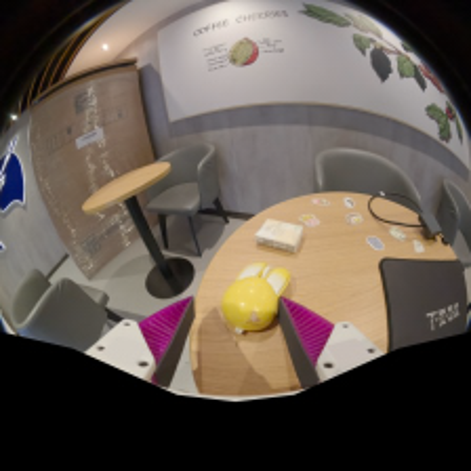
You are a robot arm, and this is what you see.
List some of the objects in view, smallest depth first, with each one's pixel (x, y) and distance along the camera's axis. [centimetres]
1. yellow plush toy: [251, 301], 16.2 cm
2. small round wooden table: [335, 274], 21.7 cm
3. small sticker: [375, 242], 24.3 cm
4. small sticker: [354, 217], 30.6 cm
5. small sticker: [310, 219], 32.3 cm
6. small sticker: [350, 202], 34.9 cm
7. gray chair: [343, 169], 85.2 cm
8. small round wooden table: [169, 278], 128.4 cm
9. gray chair: [192, 183], 159.9 cm

